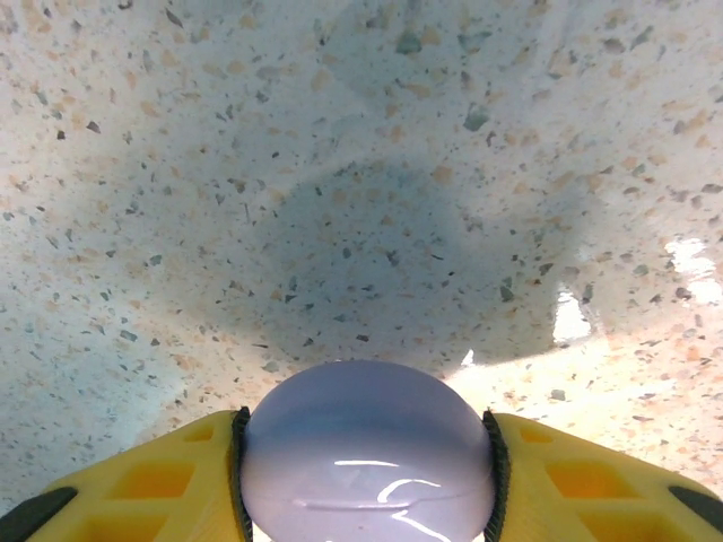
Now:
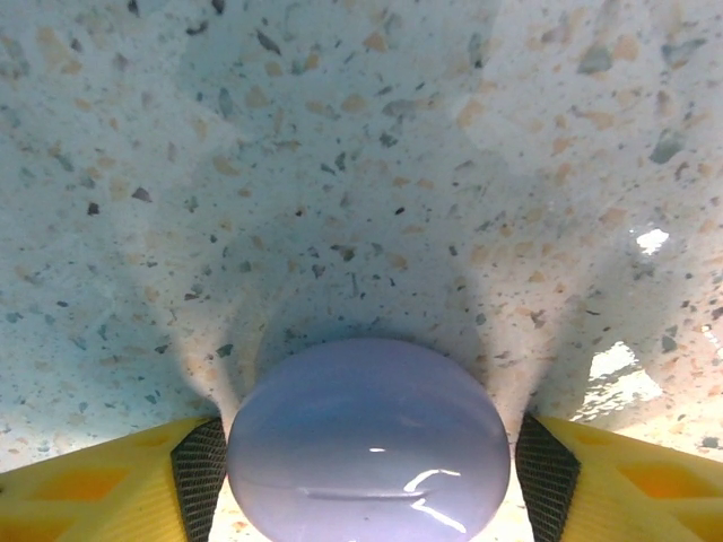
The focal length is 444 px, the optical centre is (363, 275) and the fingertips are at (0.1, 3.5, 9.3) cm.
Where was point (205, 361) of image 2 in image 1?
[142, 267]
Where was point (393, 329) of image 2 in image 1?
[279, 254]
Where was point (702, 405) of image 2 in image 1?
[544, 357]
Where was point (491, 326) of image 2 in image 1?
[356, 261]
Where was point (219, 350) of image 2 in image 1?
[152, 259]
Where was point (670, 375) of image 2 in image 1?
[513, 324]
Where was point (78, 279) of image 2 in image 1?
[51, 190]
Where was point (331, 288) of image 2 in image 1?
[230, 214]
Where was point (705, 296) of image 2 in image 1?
[530, 252]
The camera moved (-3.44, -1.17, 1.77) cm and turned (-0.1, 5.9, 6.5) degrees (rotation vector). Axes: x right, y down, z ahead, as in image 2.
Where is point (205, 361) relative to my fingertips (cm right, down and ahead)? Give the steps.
Match in image 1: (142, 267)
Lens distortion: small
With the camera's turn undone = (142, 267) rotated by (0.1, -5.9, -6.5) degrees = (82, 295)
Parallax in x = 82 − 205 = -123 px
Pixels from centre = 82 − 363 = -281 px
Depth = (focal length × move right − pixels from centre × move ahead) / parallax = (444 × (-3.44) − (-281) × 1.77) / (-123) = (-1527.36 − (-497.37)) / (-123) = -1029.99 / (-123) = 8.4 cm
Right of the camera = (x − centre x) × depth / focal length = (205 − 363) × 8.4 / 444 = -3.0 cm
Down from the camera = (y − centre y) × depth / focal length = (361 − 275) × 8.4 / 444 = 1.6 cm
From the fingertips = (right, down, depth) − fingertips = (-3.0, 1.6, 8.4) − (0.1, 3.5, 9.3) = (-3.1, -1.9, -0.9) cm
If I closed now, would that point be between the fingertips? no
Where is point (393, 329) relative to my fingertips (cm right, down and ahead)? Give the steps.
Match in image 1: (279, 254)
Lens distortion: small
With the camera's turn undone = (279, 254) rotated by (0.1, -5.9, -6.5) degrees = (229, 265)
Parallax in x = 229 − 393 = -164 px
Pixels from centre = 229 − 363 = -134 px
Depth = (focal length × move right − pixels from centre × move ahead) / parallax = (444 × (-3.44) − (-134) × 1.77) / (-164) = (-1527.36 − (-237.18)) / (-164) = -1290.18 / (-164) = 7.9 cm
Right of the camera = (x − centre x) × depth / focal length = (393 − 363) × 7.9 / 444 = 0.5 cm
Down from the camera = (y − centre y) × depth / focal length = (329 − 275) × 7.9 / 444 = 1.0 cm
From the fingertips = (right, down, depth) − fingertips = (0.5, 1.0, 7.9) − (0.1, 3.5, 9.3) = (0.4, -2.5, -1.4) cm
If I closed now, would that point be between the fingertips? no
